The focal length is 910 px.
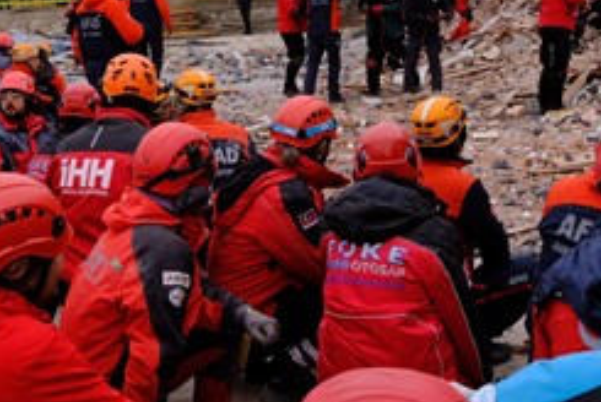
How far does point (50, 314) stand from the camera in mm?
2874

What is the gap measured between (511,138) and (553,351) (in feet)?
23.5

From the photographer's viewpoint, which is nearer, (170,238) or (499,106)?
(170,238)

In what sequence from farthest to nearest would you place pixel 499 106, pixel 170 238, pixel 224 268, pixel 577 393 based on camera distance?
pixel 499 106, pixel 224 268, pixel 170 238, pixel 577 393

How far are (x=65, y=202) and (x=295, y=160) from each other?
1.26 meters

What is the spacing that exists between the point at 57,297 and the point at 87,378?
362 mm

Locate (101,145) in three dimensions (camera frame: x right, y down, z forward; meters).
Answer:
(-1.02, -0.29, 4.73)

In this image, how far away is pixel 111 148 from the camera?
15.4ft

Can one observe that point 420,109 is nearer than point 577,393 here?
No

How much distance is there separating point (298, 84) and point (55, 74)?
7246 mm

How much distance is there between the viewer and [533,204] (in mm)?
8009

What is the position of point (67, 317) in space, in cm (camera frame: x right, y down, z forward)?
(-86, 43, 344)

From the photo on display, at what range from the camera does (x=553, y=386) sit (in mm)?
1944

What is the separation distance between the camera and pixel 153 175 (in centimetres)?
346

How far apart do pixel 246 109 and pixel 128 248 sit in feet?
32.3

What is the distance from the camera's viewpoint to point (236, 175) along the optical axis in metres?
4.53

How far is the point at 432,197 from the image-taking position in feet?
12.9

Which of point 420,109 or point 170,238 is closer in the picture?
point 170,238

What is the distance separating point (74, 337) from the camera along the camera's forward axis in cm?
338

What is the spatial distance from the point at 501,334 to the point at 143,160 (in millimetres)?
2844

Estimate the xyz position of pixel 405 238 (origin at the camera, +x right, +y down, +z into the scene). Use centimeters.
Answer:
(42, 15, 363)

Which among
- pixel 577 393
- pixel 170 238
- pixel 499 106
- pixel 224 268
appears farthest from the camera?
pixel 499 106

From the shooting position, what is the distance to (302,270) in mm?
4385
